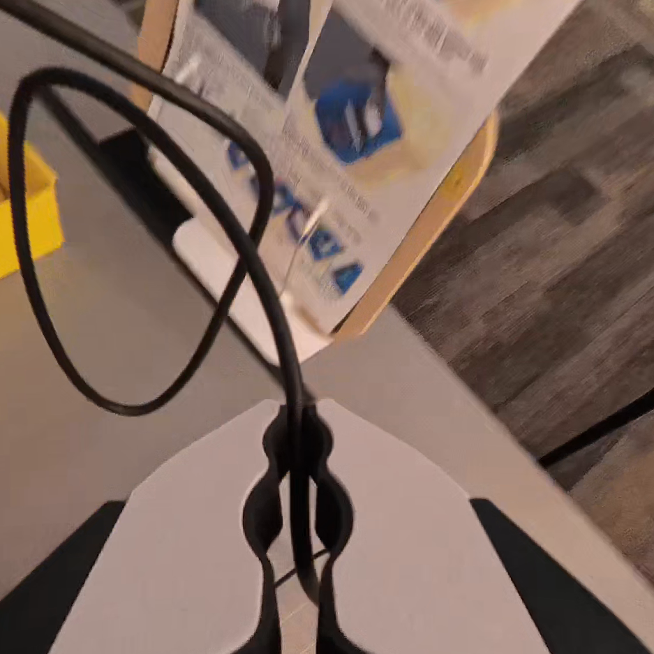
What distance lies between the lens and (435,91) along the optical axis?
0.401 m

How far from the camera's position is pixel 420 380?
0.660m

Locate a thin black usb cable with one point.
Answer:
[290, 365]

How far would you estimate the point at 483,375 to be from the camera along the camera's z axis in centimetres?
154.4

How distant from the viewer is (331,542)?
0.318ft

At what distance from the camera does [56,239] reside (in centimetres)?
65.2

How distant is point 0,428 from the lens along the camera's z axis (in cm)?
53.7

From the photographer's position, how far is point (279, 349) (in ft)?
0.424

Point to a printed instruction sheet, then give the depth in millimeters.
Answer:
(361, 61), 430 millimeters
